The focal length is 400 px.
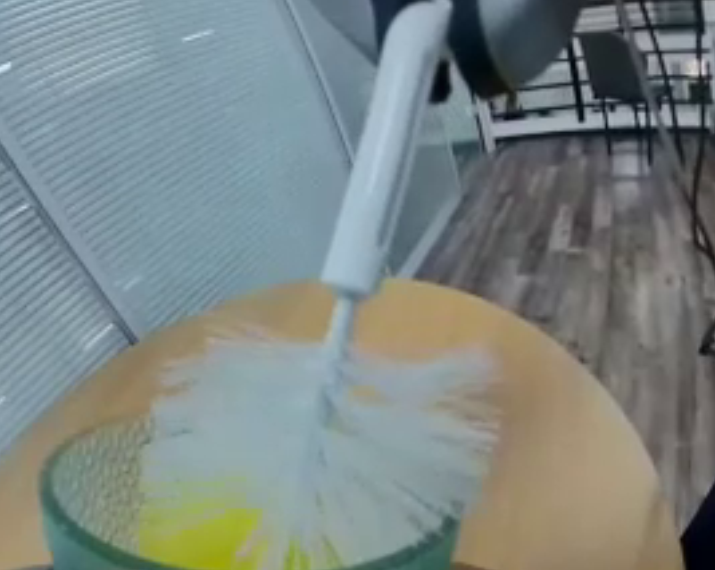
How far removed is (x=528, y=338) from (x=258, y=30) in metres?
1.26

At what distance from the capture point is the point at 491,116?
3.42 metres

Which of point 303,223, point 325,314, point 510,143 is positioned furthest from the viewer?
point 510,143

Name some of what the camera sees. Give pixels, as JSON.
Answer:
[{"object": "brush", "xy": [311, 448]}]

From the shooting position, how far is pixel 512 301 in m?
1.76

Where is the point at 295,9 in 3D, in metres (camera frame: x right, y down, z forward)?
(-0.165, -1.007, 1.382)

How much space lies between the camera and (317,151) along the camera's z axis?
4.814 ft

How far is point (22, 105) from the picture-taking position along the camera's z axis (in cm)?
63.6

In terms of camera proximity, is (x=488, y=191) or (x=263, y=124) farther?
(x=488, y=191)

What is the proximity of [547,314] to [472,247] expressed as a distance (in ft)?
2.21

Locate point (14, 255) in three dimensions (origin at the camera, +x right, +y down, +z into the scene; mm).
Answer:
(-662, -93, 622)

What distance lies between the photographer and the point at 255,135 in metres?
1.21

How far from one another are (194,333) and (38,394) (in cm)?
37.5

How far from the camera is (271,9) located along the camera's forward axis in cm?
128.5

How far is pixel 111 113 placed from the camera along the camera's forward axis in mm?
813

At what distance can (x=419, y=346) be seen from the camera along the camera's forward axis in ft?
1.67

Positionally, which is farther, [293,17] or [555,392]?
[293,17]

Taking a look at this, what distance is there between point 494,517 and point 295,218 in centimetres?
118.4
